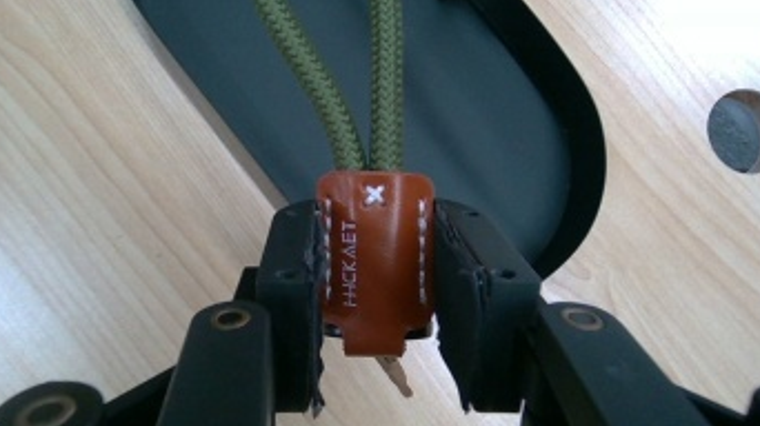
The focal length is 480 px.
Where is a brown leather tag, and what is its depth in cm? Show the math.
Position in the image: (376, 205)
Opposite edges: (375, 171), (375, 353)
Span in the image = 353 - 171 = 182 px
Physical span ~ 3.6 cm
Depth = focal length * physical span / span in the image = 480 * 3.6 / 182 = 9.5 cm
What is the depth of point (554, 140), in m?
0.26
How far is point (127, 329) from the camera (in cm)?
24.4
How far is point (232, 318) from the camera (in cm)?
7.2
